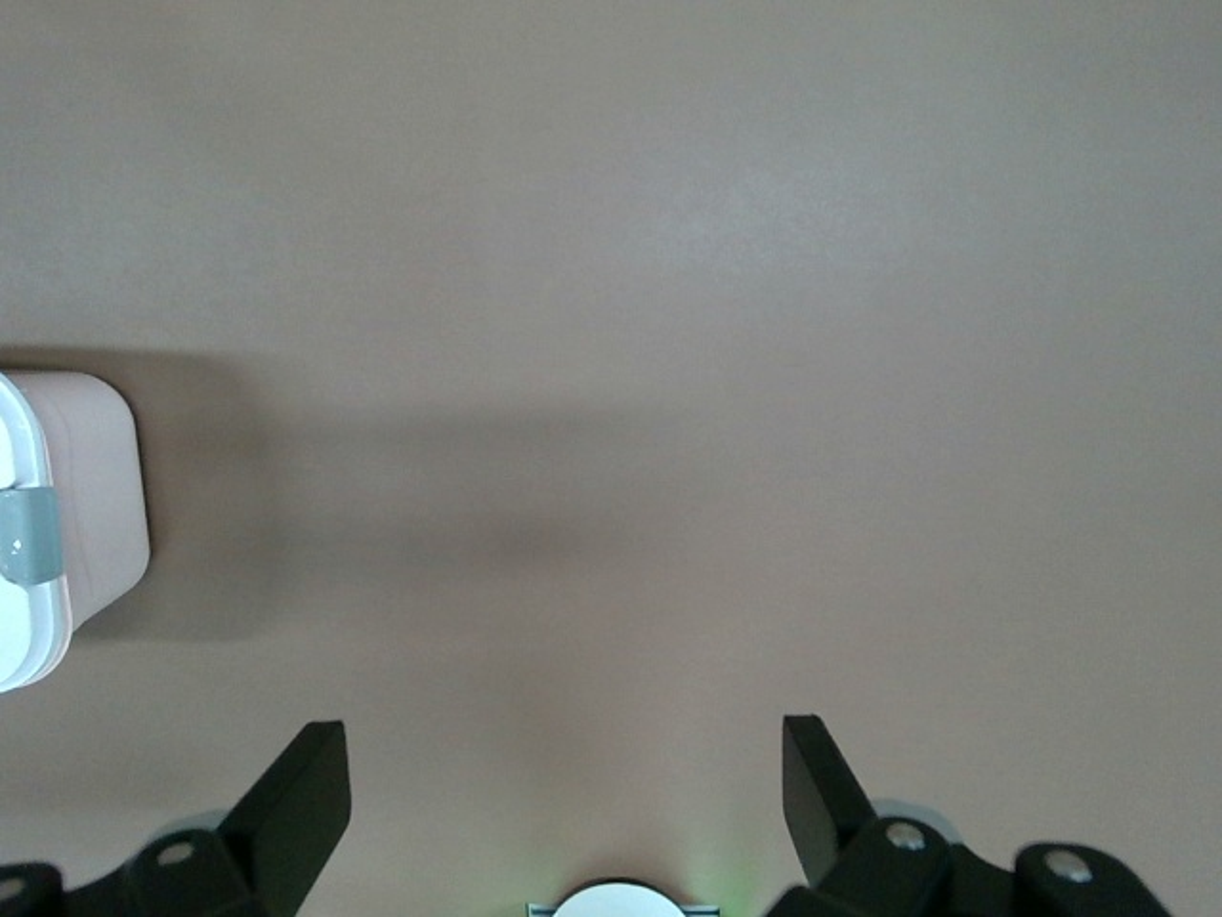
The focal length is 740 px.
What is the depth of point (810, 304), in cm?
58.8
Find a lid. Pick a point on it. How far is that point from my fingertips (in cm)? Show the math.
Where the fingertips would meet: at (567, 730), depth ≈ 16.4 cm
Lid: at (35, 629), depth ≈ 50.1 cm
Forward = object depth − fingertip depth = 50.1 − 16.4 = 33.7 cm
Right of the fingertips ≈ -38.7 cm
Down from the fingertips ≈ 5.5 cm
Total distance = √(forward² + right² + down²) = √(33.7² + (-38.7)² + 5.5²) = 51.6 cm
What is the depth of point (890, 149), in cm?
56.1
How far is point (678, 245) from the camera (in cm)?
58.1
